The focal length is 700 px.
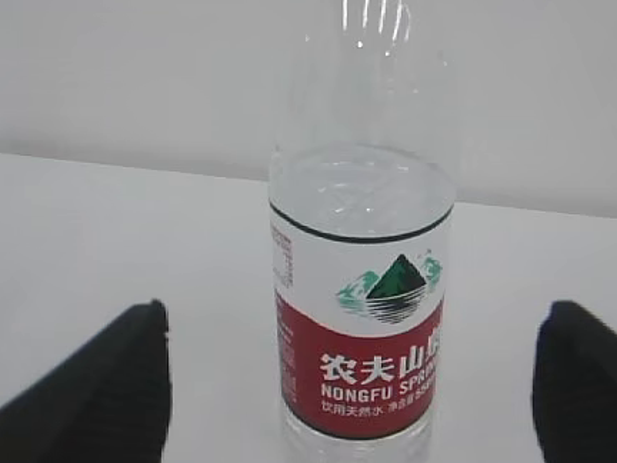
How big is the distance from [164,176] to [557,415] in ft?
1.450

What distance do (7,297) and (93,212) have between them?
9.1cm

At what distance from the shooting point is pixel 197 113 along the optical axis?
51.2 cm

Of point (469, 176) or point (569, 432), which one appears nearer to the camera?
point (569, 432)

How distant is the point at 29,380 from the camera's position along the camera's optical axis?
35.3cm

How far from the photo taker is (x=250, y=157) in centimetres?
52.4

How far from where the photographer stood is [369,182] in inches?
8.33

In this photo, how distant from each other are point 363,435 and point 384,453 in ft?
0.055

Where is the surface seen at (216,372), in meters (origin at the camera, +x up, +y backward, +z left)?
(-0.068, -0.352, 0.045)

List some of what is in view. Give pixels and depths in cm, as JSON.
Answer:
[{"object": "bottle", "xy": [363, 267], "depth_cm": 22.4}]

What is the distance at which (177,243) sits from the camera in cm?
44.7

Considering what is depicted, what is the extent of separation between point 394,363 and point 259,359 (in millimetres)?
125

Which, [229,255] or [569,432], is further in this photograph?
[229,255]

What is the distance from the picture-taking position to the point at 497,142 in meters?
0.469

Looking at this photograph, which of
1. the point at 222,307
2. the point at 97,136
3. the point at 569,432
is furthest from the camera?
the point at 97,136

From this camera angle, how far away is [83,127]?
0.542 meters

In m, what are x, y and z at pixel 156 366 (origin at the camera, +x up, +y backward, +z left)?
(-0.020, -0.111, 0.023)

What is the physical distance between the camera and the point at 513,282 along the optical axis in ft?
1.327
